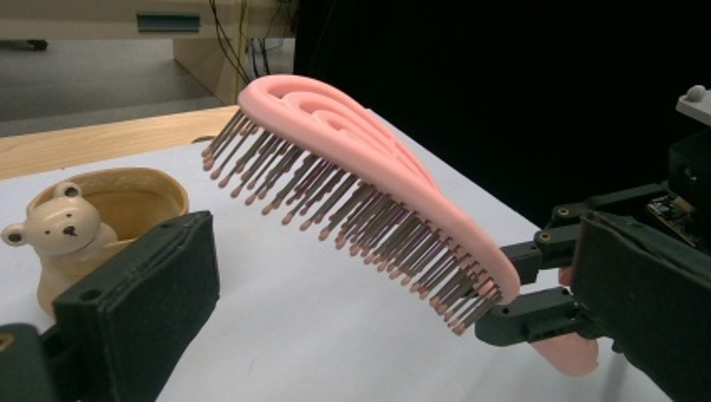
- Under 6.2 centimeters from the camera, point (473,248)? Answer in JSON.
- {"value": false}
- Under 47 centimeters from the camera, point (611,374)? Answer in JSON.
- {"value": true}
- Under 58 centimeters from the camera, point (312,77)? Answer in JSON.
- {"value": false}
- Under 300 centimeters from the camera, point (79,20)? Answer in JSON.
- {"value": true}
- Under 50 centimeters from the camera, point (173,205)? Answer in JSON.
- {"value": true}
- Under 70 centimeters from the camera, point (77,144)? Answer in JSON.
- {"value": true}
